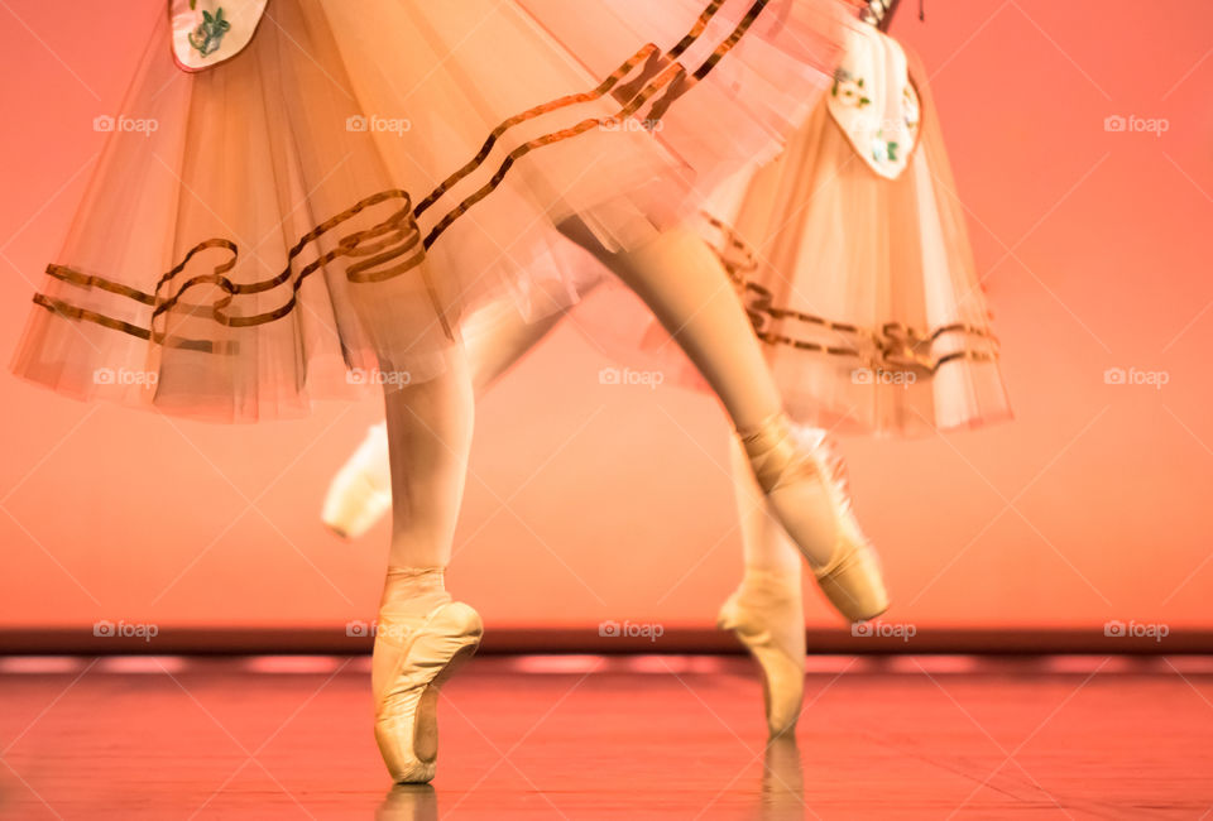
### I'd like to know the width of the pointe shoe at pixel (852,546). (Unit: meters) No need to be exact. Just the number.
0.08

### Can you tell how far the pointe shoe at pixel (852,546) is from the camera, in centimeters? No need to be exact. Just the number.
223

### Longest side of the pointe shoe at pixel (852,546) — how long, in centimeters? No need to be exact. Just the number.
23

